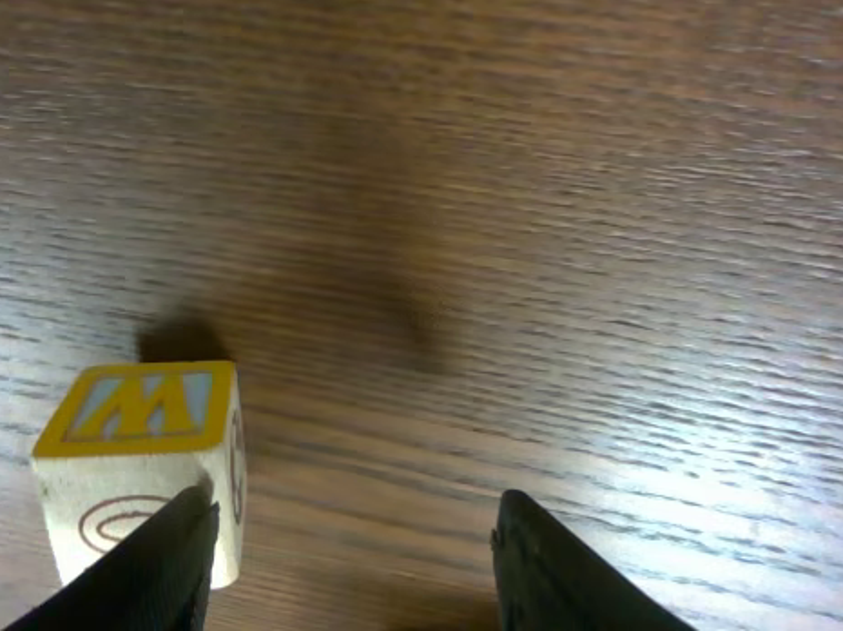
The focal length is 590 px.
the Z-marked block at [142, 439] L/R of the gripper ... left
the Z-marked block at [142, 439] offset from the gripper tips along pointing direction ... 0.7 centimeters
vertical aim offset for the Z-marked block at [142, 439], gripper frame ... 1.0 centimeters up
